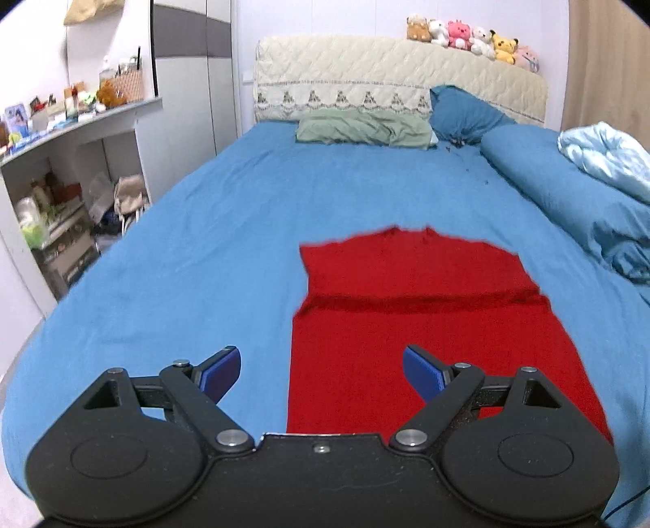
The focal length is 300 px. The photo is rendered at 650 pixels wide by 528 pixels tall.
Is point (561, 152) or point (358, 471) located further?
point (561, 152)

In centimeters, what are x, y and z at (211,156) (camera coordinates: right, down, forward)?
(-56.8, -65.5, 141.1)

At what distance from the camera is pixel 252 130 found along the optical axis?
137.7cm

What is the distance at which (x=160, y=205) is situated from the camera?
70.2 cm

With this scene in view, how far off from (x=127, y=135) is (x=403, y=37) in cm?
149.1

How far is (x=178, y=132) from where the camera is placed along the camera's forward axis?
41.93 inches

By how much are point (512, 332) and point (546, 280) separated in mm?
212

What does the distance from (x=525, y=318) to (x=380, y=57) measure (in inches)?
61.15

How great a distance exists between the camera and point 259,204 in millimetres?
728

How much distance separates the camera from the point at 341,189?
80.3 cm

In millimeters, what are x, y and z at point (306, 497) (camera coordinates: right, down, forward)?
(-3, 39, 45)

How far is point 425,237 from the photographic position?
1.988ft

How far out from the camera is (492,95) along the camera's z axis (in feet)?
4.229

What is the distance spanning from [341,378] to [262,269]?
0.255m

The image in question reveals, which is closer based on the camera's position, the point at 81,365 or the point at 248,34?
the point at 81,365

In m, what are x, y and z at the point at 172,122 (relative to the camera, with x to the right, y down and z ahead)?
(-0.606, -0.652, 1.004)

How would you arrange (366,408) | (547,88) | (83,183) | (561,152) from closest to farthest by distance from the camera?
1. (366,408)
2. (561,152)
3. (83,183)
4. (547,88)

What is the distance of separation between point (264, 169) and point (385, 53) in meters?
1.082

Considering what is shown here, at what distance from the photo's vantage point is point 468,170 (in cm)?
102.4

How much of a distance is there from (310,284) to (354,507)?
445 millimetres

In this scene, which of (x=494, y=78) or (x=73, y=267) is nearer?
(x=73, y=267)

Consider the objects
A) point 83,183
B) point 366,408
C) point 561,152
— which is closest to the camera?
point 366,408

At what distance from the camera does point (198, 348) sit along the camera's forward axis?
0.381 meters
